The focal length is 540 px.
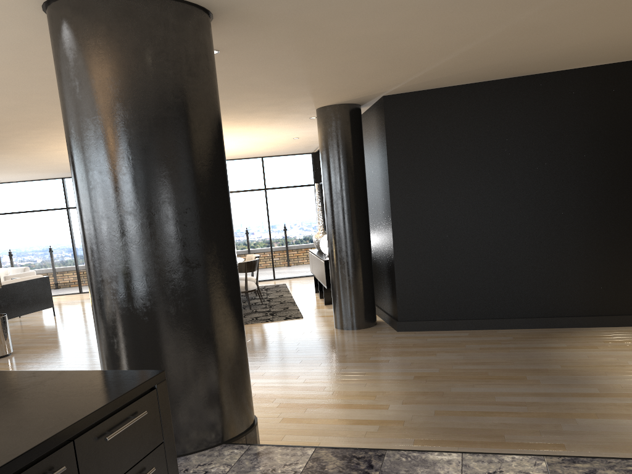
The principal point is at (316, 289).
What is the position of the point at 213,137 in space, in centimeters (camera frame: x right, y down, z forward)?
(-60, -88, 316)

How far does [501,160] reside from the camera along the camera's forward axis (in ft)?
19.5

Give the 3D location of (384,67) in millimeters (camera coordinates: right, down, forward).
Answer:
(607, -1974, 4852)

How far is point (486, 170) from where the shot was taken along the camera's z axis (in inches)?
236

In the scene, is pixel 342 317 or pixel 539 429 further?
pixel 342 317

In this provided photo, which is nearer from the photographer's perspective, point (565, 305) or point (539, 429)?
point (539, 429)

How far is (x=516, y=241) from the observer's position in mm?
6033

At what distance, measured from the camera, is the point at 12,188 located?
12.6m

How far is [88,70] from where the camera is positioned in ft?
9.18

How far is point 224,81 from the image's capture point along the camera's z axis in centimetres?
485

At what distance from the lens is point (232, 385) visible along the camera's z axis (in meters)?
3.31

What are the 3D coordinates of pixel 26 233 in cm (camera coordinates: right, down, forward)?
(-679, -130, 1276)

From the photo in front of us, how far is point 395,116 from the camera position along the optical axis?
242 inches

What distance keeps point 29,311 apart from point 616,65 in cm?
929

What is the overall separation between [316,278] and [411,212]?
3.42m

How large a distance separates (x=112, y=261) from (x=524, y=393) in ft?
10.4

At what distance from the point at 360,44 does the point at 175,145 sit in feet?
6.16

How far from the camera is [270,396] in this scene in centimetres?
468

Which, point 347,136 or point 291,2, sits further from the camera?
point 347,136

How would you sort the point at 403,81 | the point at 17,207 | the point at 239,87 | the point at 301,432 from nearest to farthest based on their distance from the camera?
the point at 301,432
the point at 239,87
the point at 403,81
the point at 17,207

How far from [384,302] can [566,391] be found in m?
3.21

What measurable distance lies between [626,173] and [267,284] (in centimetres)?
748

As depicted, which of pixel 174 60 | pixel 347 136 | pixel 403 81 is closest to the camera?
pixel 174 60
